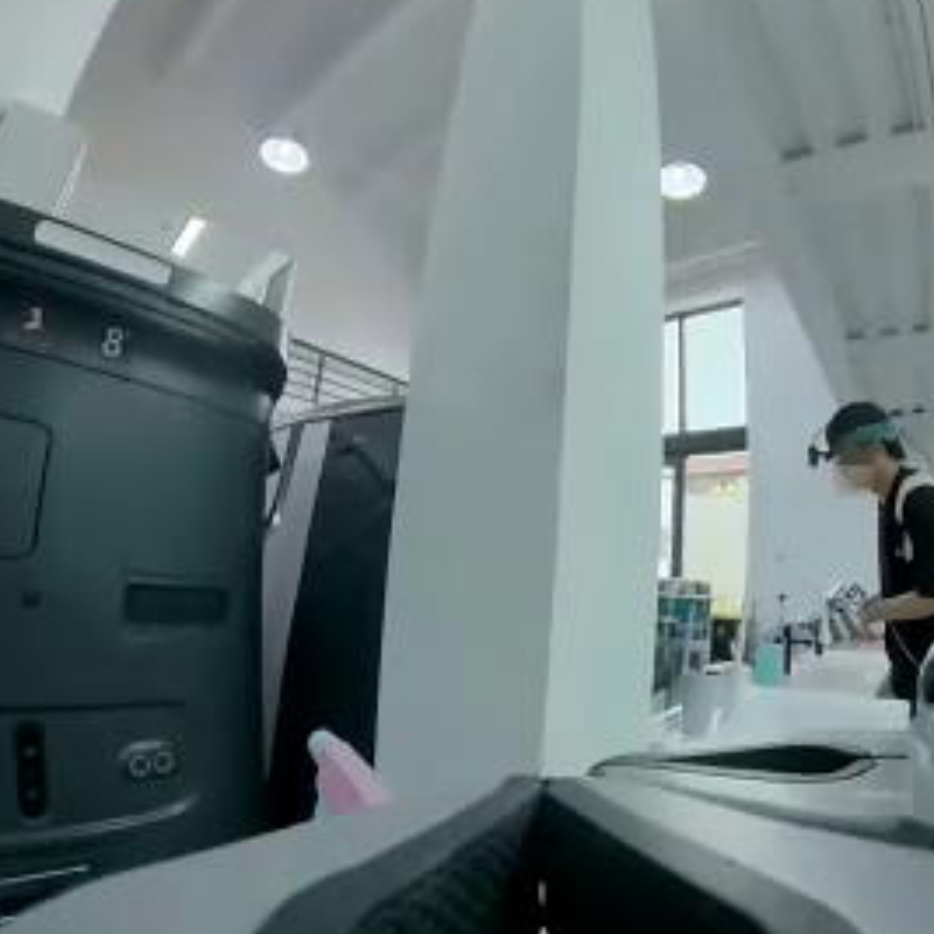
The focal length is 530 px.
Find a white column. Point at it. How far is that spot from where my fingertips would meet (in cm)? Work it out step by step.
Where the fingertips would meet: pixel (563, 771), depth ~ 11.0 cm
White column: pixel (529, 344), depth ~ 48.9 cm
Forward = object depth - fingertip depth = 48.9 - 11.0 = 37.9 cm
Right of the fingertips ~ -0.6 cm
Down from the fingertips ~ -22.9 cm
Straight-line distance = sqrt(forward**2 + right**2 + down**2) = sqrt(37.9**2 + (-0.6)**2 + (-22.9)**2) = 44.3 cm
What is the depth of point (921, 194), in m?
1.878
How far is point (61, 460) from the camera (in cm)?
38.4
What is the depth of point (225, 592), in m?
0.536
